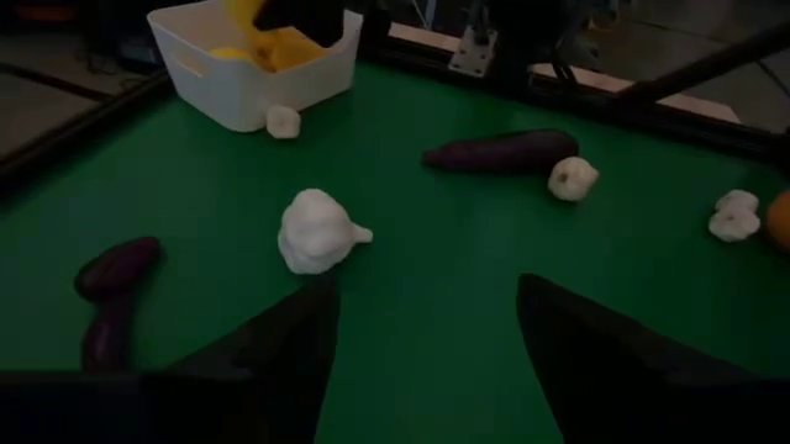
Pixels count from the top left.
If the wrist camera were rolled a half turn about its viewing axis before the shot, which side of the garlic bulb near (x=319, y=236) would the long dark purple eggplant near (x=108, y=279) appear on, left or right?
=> right
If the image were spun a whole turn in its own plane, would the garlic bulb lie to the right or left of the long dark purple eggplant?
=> right
